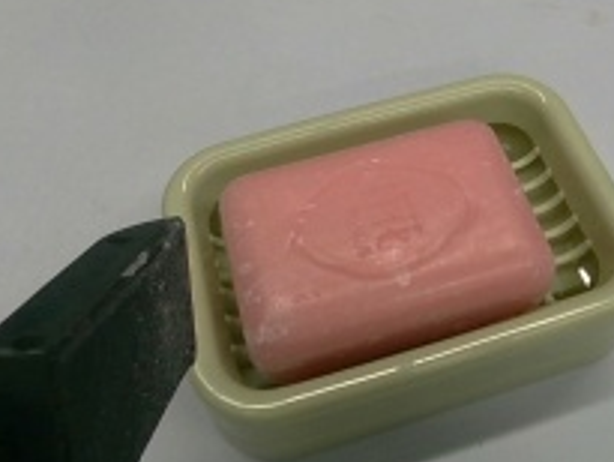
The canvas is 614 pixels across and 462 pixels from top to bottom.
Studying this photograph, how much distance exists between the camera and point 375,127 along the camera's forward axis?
0.194 metres

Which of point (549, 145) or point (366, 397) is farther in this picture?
point (549, 145)

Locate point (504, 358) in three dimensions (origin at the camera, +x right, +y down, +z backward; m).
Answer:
(0.049, 0.032, -0.158)

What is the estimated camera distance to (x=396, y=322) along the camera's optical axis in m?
0.153

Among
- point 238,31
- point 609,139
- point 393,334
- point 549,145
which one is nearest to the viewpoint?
point 393,334

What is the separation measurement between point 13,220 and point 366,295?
13.8 cm

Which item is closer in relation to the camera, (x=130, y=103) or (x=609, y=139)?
(x=609, y=139)

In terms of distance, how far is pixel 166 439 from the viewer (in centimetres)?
18.5

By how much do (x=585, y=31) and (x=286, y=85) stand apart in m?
0.119

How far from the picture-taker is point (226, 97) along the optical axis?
0.810 feet

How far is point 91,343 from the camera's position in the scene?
0.234 feet

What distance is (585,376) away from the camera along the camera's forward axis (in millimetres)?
177

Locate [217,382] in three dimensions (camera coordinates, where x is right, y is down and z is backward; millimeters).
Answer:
(-21, 36, -158)

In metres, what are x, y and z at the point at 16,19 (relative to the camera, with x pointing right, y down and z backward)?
(-0.120, -0.088, -0.283)

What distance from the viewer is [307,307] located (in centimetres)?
15.2

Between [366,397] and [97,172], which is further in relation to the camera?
[97,172]

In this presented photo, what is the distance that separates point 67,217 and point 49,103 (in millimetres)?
55

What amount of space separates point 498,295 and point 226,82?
144 mm

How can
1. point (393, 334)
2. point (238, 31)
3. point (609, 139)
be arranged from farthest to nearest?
1. point (238, 31)
2. point (609, 139)
3. point (393, 334)

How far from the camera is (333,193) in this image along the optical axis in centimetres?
16.4

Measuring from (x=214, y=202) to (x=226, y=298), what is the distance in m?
0.031

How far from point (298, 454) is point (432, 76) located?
5.64 inches

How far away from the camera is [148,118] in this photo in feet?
0.808
